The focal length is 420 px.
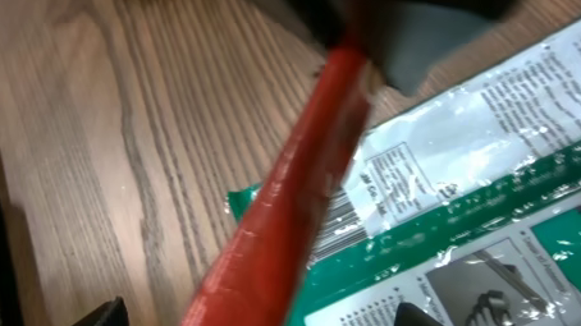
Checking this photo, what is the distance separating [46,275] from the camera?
25.8cm

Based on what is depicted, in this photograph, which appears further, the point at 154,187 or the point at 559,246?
the point at 154,187

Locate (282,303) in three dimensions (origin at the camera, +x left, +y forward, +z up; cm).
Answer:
(0.1, 6.6, -2.2)

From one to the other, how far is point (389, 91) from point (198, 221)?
0.131 m

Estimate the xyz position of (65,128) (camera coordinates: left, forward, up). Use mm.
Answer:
(164, 291, 25)

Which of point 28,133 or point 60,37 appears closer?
point 28,133

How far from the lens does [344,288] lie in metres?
0.195

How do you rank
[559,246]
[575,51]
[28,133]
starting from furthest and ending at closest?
1. [28,133]
2. [575,51]
3. [559,246]

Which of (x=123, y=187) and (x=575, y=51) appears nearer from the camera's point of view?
(x=575, y=51)

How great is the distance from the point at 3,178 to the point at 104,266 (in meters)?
0.122

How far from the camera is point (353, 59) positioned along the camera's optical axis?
0.241ft

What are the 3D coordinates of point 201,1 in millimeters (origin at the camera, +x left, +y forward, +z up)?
(63, 292, 114)

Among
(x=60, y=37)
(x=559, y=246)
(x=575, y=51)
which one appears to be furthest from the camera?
(x=60, y=37)

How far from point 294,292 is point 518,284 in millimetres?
146

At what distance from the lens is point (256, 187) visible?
222mm

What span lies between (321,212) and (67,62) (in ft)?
1.027

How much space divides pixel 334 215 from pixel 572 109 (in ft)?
0.378

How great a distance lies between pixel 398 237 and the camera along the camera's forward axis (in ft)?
0.640

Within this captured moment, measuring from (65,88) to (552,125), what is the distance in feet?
1.018

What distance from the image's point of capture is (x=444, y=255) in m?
0.187

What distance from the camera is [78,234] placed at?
0.260 meters

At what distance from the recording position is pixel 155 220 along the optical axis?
0.814 feet

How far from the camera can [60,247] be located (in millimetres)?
261
